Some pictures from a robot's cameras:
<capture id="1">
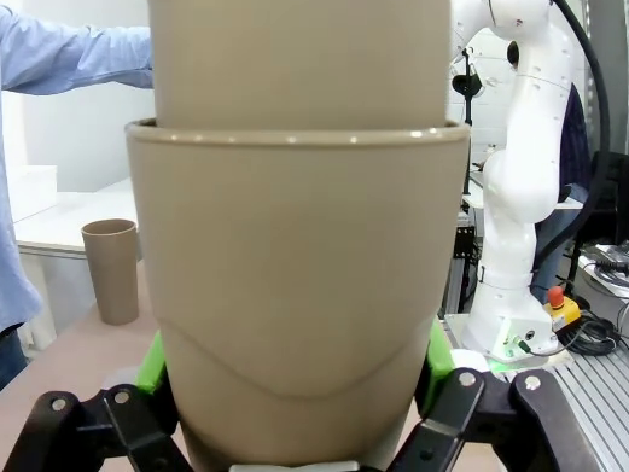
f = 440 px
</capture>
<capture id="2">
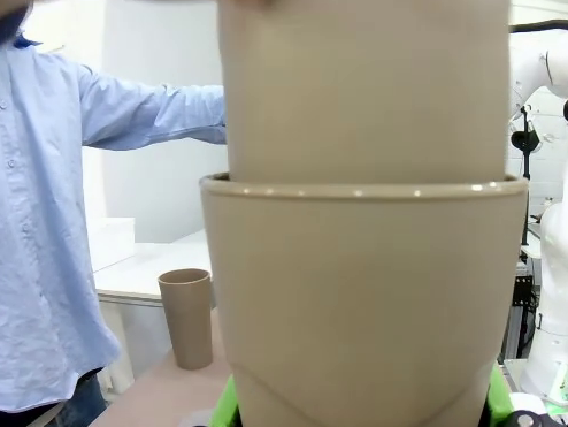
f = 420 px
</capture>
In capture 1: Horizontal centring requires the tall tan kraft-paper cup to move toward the right.
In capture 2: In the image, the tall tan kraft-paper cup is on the left.
